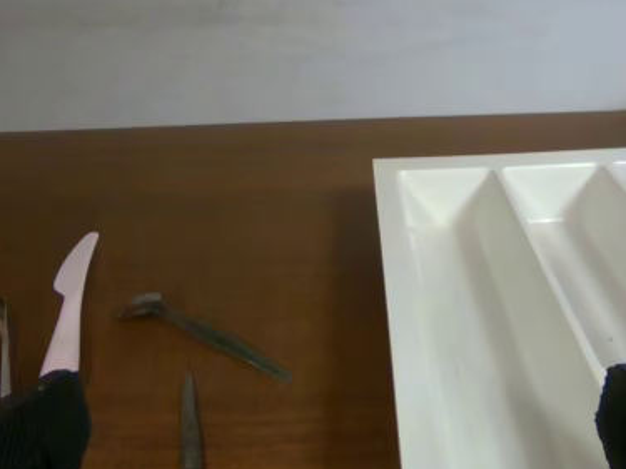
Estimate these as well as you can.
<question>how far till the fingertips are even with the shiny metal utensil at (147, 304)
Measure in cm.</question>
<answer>about 22.5 centimeters</answer>
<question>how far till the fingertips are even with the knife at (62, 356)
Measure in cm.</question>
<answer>about 18.2 centimeters</answer>
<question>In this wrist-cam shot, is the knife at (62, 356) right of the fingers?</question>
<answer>nope</answer>
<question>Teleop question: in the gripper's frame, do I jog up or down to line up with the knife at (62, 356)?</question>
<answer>down</answer>
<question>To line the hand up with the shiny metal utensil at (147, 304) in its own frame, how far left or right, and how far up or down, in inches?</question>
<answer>left: 5.3 inches; down: 5.8 inches</answer>
